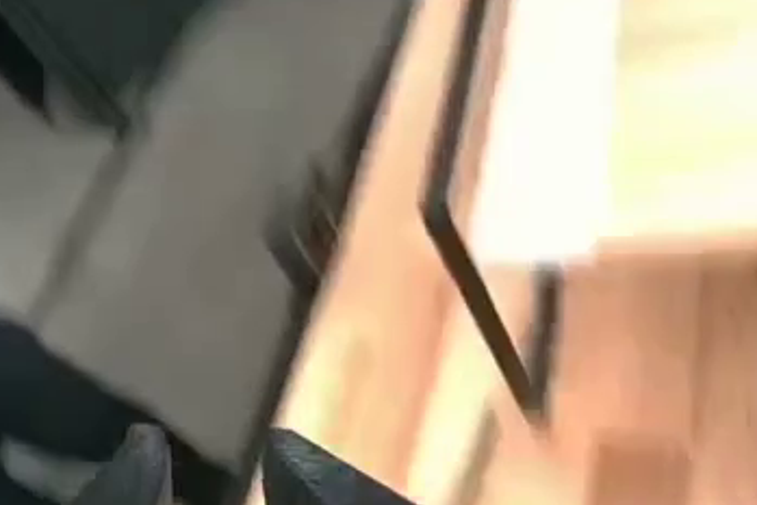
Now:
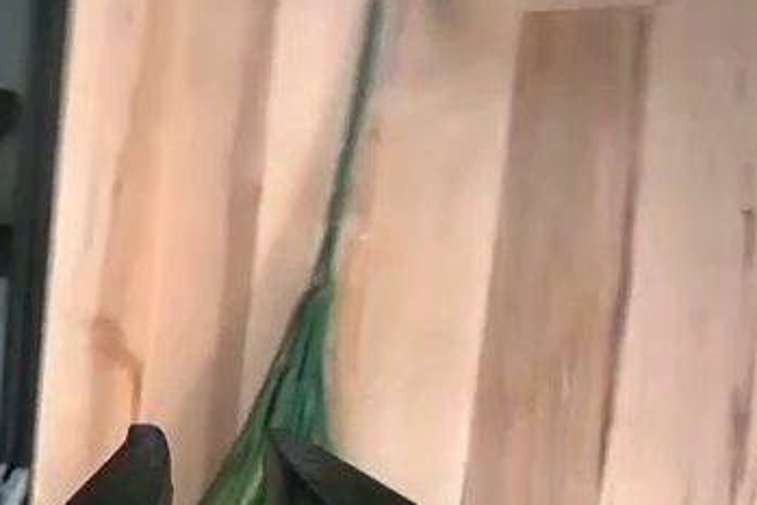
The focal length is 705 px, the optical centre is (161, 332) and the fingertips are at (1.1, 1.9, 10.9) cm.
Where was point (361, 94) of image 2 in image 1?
[476, 472]
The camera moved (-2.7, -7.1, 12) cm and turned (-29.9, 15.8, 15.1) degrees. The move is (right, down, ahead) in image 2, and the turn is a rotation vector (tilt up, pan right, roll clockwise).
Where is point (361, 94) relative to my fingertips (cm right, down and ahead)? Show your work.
In image 1: (476, 472)
Lens distortion: small
With the camera's turn undone = (476, 472) rotated by (29.9, -15.8, -15.1) degrees = (249, 38)
Shift in x = 249 - 361 = -112 px
Pixels from centre = 249 - 161 = 88 px
Depth = (focal length · move right - pixels from centre · move ahead) / shift = (705 · (-2.7) - 88 · 12) / (-112) = (-1903.5 - 1056) / (-112) = -2959.5 / (-112) = 26.4 cm
Right of the camera = (x - centre x) · depth / focal length = (361 - 161) · 26.4 / 705 = 7.5 cm
Down from the camera = (y - centre y) · depth / focal length = (94 - 332) · 26.4 / 705 = -8.9 cm
From the fingertips = (right, down, depth) - fingertips = (7.5, -8.9, 26.4) - (1.1, 1.9, 10.9) = (6.4, -10.8, 15.5) cm
Would the fingertips close on that exact spot? no
